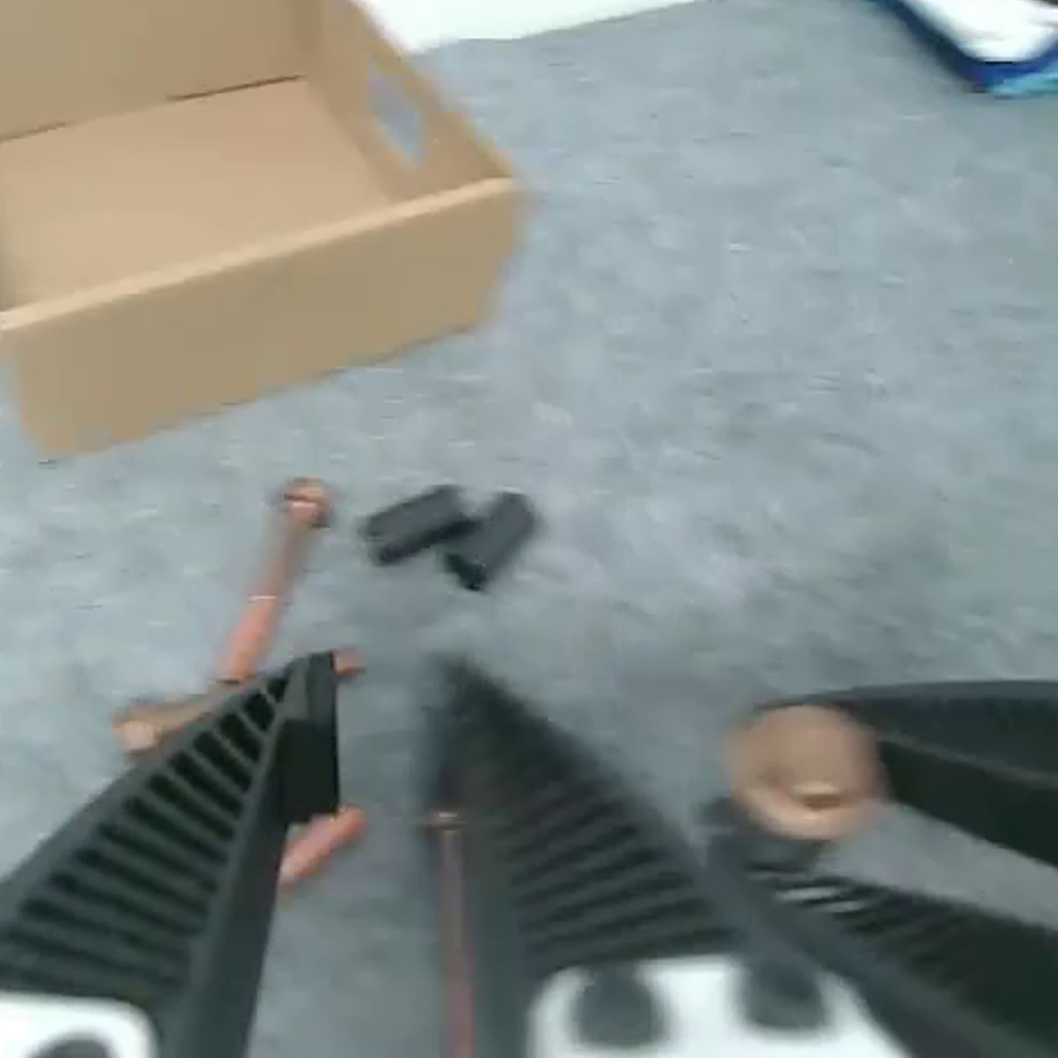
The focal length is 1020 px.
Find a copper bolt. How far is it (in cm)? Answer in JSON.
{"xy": [804, 761], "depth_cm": 14.5}
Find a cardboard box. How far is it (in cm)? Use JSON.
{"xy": [203, 199], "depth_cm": 44.5}
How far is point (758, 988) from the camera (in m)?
0.08
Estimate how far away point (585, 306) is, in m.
0.43
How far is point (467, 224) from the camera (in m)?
0.36
